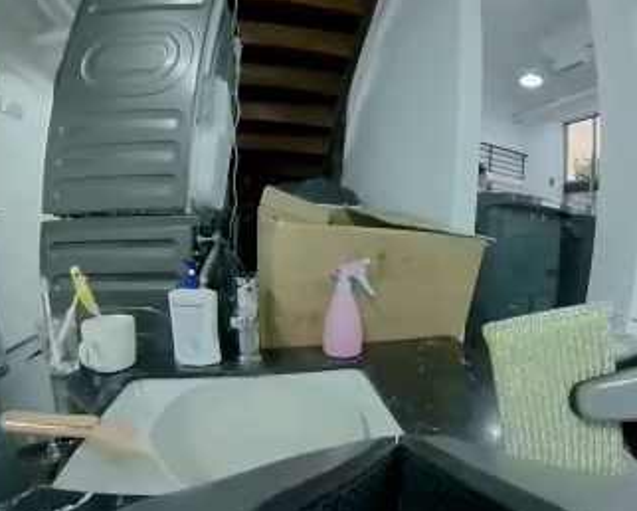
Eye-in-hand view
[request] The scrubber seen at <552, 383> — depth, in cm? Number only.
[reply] 14.2
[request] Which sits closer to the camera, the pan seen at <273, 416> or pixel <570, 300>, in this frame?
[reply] pan seen at <273, 416>
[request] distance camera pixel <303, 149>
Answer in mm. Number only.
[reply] 2427
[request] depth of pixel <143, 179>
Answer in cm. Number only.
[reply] 83.2
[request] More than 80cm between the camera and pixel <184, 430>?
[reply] No.
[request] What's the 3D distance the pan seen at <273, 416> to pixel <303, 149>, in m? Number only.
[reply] 2.281
